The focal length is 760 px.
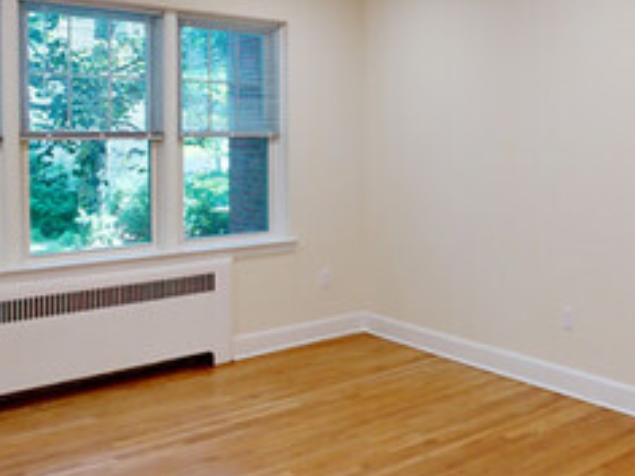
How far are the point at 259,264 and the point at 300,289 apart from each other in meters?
0.35

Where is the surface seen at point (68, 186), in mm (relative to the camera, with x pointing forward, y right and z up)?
(4673, -1306, 292)

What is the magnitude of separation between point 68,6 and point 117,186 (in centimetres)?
102

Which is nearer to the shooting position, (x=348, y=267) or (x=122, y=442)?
(x=122, y=442)

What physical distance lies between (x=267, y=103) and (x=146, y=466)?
2.56 m

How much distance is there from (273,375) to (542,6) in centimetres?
264

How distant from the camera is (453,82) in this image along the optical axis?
15.5ft

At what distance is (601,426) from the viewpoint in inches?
139

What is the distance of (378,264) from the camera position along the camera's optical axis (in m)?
5.54

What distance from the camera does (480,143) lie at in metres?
4.56

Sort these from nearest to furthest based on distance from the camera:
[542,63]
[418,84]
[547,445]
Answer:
[547,445], [542,63], [418,84]

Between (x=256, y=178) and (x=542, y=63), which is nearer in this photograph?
(x=542, y=63)

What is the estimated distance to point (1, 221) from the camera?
445 centimetres

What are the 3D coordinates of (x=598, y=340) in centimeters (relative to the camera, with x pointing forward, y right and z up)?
(386, 150, -55)

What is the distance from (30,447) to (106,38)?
225 centimetres

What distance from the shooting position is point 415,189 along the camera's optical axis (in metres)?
5.12

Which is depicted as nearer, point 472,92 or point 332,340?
point 472,92

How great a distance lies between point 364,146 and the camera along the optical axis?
553cm

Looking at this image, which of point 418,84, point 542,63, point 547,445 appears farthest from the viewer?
point 418,84

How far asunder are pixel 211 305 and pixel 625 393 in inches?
99.2

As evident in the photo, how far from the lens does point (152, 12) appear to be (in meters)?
4.78

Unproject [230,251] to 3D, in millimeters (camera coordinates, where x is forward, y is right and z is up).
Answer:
(5005, -488, -78)

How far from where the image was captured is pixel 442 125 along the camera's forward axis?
484 cm
